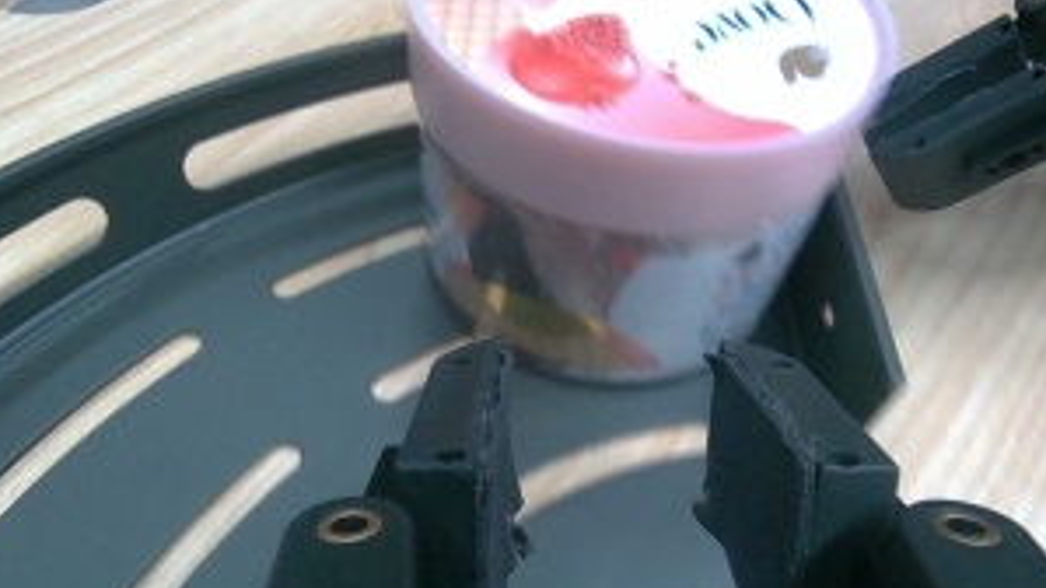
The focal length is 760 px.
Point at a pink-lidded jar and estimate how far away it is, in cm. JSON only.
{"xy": [648, 92], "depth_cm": 13.2}
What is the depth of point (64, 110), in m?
0.222
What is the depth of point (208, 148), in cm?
20.2
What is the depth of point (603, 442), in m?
0.174
